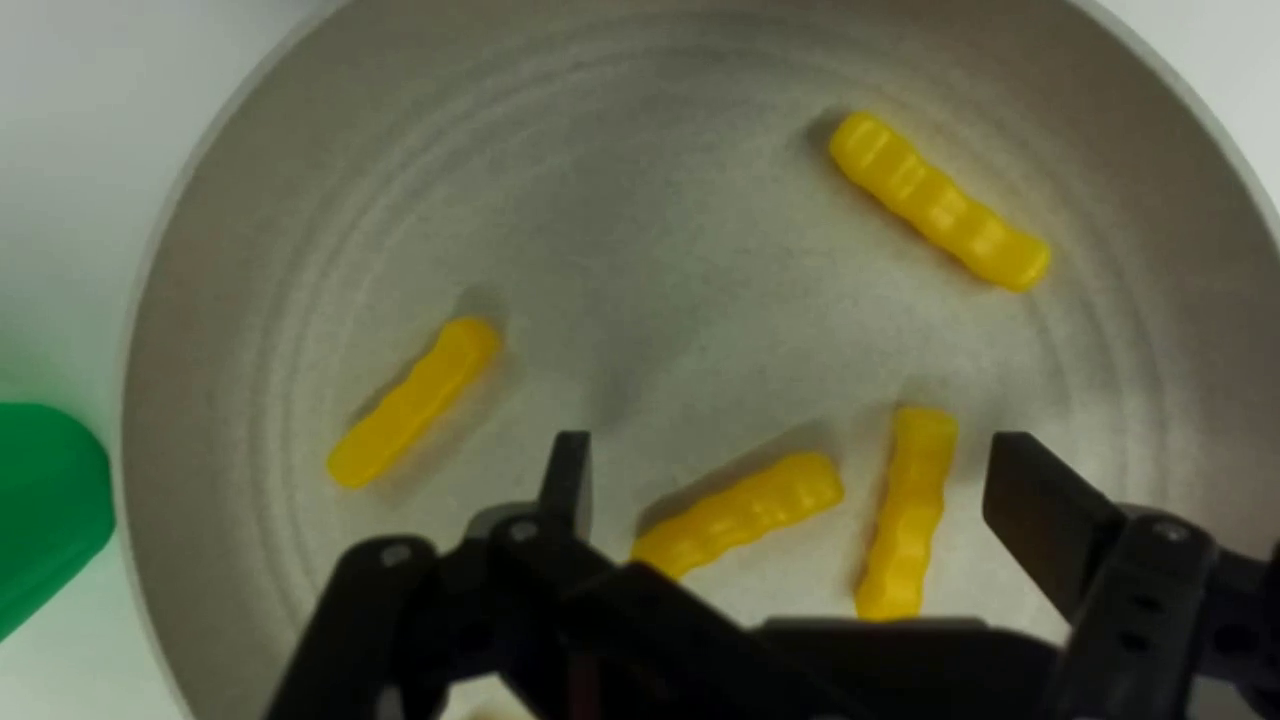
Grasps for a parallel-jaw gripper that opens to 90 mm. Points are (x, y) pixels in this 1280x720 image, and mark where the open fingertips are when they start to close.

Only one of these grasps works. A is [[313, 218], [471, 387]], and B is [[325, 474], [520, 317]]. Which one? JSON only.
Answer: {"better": "B", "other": "blocked"}

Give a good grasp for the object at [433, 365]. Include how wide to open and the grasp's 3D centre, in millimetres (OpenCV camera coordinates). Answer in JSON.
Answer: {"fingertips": [[368, 351], [473, 448]], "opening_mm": 35, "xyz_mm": [-55, 10, 183]}

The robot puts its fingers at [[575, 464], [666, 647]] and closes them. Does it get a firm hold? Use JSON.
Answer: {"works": false, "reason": "misses"}

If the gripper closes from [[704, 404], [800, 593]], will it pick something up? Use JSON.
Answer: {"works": true}

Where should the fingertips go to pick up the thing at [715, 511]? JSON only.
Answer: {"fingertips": [[706, 444], [774, 569]]}

